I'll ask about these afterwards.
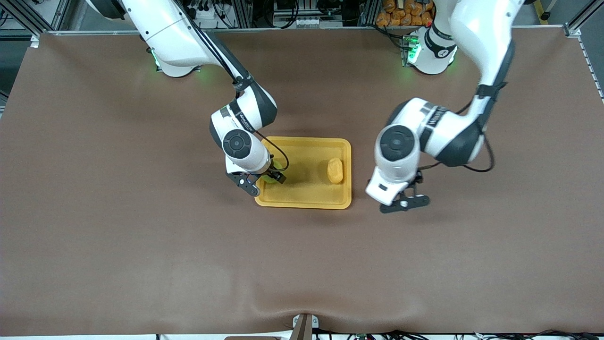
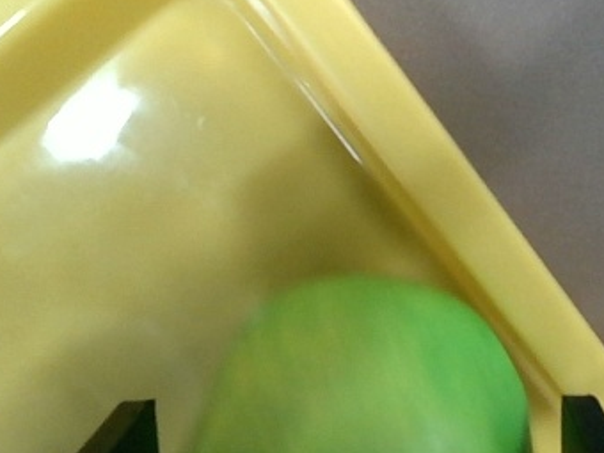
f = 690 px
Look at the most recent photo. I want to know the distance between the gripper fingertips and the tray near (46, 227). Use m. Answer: 0.092
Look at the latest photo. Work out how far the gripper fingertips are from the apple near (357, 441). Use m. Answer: 0.039
